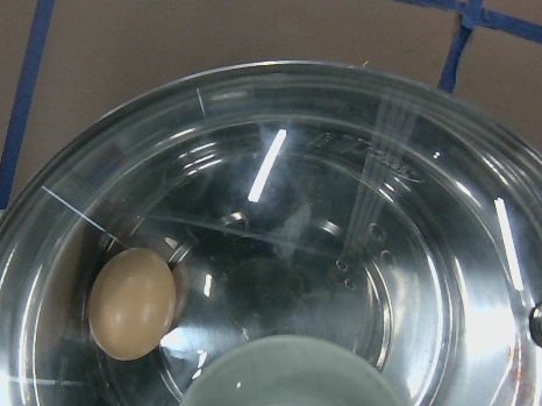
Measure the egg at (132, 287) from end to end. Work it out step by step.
Actual size ≈ 5.5 cm
Endpoints: (132, 249), (132, 358)
Size in pixels = 358 - 249 = 109 px
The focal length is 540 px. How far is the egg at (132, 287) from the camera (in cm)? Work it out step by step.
Depth = focal length · actual size / size in pixels = 540 · 5.5 / 109 = 27.2 cm
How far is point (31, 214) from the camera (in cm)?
19.9
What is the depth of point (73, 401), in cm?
24.8
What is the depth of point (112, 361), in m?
0.28
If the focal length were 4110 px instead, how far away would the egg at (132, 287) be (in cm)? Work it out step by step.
Depth = focal length · actual size / size in pixels = 4110 · 5.5 / 109 = 207.4 cm
